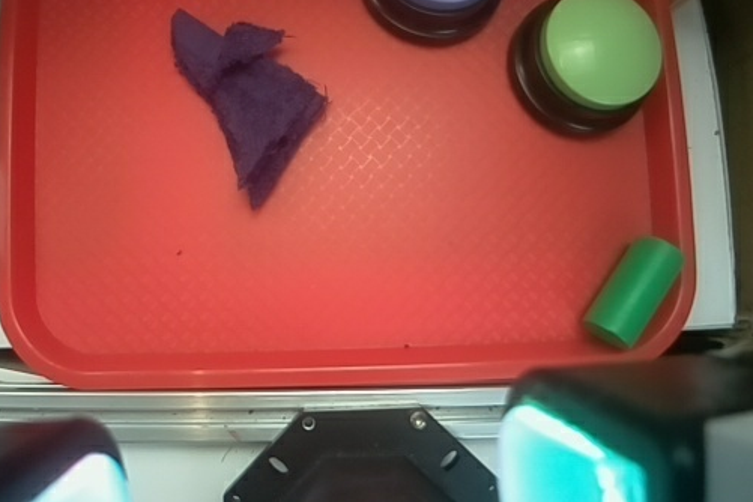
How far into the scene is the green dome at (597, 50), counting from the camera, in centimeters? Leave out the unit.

27.0

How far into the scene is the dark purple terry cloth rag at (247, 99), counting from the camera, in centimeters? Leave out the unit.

28.0

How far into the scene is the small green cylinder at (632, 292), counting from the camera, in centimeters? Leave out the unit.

27.5

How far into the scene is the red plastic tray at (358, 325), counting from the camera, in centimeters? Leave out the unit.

29.0

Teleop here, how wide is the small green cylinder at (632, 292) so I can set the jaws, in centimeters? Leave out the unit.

3.3

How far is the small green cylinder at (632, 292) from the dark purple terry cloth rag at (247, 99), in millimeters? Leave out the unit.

245

